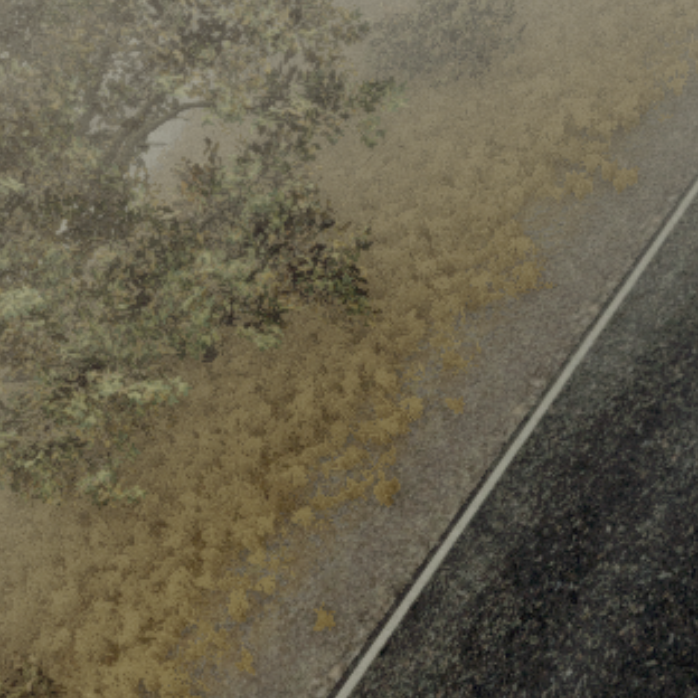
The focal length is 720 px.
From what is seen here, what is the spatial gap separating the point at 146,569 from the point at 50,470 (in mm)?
2913

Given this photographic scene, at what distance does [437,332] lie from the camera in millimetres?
16511

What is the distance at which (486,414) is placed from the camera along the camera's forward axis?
14.2 metres

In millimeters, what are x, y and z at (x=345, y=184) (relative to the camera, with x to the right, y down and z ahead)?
(-217, -5110, 22845)

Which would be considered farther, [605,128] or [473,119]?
[473,119]

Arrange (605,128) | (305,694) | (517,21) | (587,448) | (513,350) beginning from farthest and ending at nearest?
1. (517,21)
2. (605,128)
3. (513,350)
4. (587,448)
5. (305,694)

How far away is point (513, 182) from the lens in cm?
1980

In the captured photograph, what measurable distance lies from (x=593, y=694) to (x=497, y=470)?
13.5 feet

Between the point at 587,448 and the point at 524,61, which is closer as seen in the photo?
the point at 587,448

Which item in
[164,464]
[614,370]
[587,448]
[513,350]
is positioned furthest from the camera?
[164,464]

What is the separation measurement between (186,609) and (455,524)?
5.21 m

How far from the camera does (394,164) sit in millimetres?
22091

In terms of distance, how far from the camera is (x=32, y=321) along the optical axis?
11801 millimetres

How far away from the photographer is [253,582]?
43.0 feet

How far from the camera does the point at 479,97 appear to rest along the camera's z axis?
23480mm

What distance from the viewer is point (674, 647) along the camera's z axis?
9902 millimetres

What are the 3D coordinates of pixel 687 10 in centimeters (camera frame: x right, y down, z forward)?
(979, -989, 2269)

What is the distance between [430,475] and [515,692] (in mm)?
4350

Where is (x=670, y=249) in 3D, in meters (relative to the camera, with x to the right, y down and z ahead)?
(6.51, -2.00, 15.62)

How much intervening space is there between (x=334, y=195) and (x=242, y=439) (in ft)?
30.9

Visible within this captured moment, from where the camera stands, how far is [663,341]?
45.4 feet

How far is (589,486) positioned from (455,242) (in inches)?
324

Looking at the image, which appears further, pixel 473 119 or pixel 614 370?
pixel 473 119
